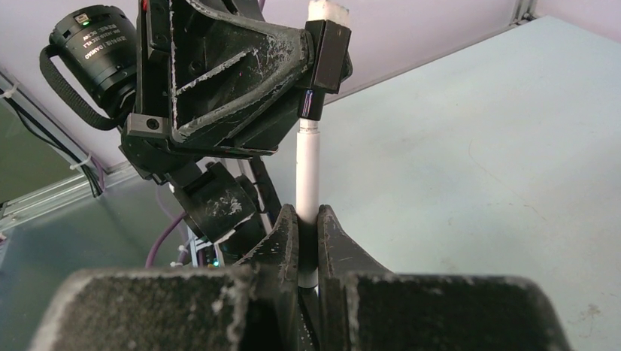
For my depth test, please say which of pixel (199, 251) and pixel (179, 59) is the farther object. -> Pixel (199, 251).
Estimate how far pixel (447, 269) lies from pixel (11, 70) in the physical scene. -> ~0.700 meters.
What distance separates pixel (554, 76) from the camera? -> ~0.581 meters.
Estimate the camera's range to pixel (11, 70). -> ~0.496 meters.
